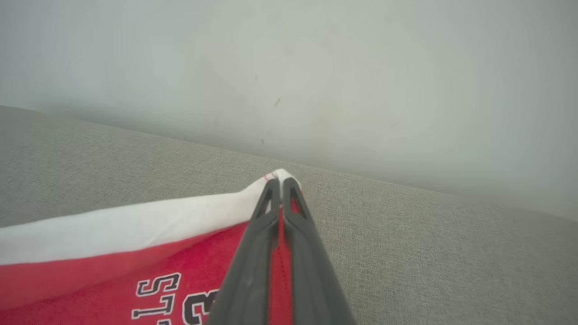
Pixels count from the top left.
range to the surface at <88, 135>	28cm
range to the surface at <404, 193>	24cm
range to the surface at <63, 183>	23cm
range to the surface at <505, 83>	25cm
range to the surface at <77, 139>	28cm
